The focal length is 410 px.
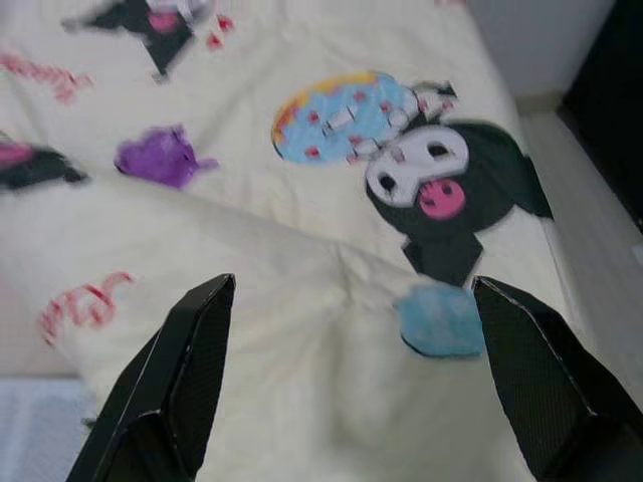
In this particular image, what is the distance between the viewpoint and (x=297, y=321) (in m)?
0.248

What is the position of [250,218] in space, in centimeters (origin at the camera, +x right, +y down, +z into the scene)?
(-5.4, -1.0, 30.8)

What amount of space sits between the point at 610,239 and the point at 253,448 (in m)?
0.950

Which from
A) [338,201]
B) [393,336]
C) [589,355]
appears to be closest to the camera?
[589,355]

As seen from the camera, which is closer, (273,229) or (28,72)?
(273,229)

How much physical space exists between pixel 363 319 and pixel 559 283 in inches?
6.29

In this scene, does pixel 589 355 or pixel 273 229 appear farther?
pixel 273 229

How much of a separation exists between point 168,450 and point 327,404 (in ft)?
0.520

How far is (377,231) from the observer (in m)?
0.347

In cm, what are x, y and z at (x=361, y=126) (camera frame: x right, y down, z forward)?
(3.9, -10.5, 40.8)

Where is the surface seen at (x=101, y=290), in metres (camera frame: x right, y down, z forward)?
(-0.141, 0.038, 0.262)

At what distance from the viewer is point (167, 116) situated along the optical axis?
43.8cm

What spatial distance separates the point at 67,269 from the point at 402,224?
0.830ft

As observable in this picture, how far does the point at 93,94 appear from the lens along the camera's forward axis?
0.471 meters

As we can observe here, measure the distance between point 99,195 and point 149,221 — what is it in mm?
51

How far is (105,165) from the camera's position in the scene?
411 mm

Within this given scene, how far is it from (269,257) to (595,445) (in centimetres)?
22.7

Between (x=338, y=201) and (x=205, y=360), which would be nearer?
(x=205, y=360)

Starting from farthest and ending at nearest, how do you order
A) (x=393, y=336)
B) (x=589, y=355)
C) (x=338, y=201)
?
(x=338, y=201), (x=393, y=336), (x=589, y=355)

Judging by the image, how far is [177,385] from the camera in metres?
0.070

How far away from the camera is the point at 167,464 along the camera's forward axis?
70 millimetres

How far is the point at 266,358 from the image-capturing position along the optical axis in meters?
0.234

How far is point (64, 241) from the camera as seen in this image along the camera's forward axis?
0.956 feet
